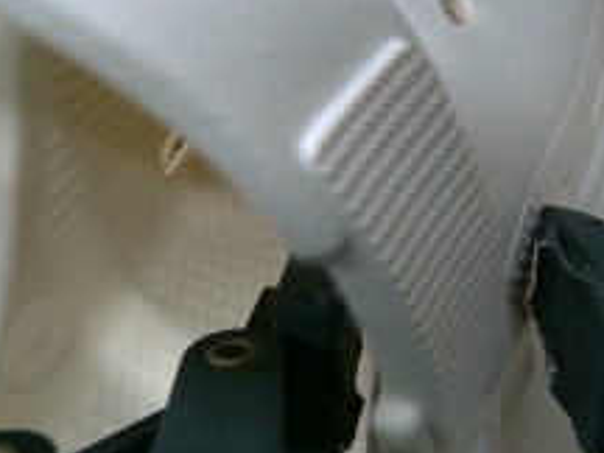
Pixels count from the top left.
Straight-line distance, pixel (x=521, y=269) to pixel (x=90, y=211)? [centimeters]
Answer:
Estimated: 9.2 cm.
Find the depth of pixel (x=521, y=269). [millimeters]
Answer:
It's 90 mm away.
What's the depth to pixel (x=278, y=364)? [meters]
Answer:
Depth: 0.069 m.
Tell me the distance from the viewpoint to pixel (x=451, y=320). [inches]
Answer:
Roughly 2.7 in from the viewpoint.
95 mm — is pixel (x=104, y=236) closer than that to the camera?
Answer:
No
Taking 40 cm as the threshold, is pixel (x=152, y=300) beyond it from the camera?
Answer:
No
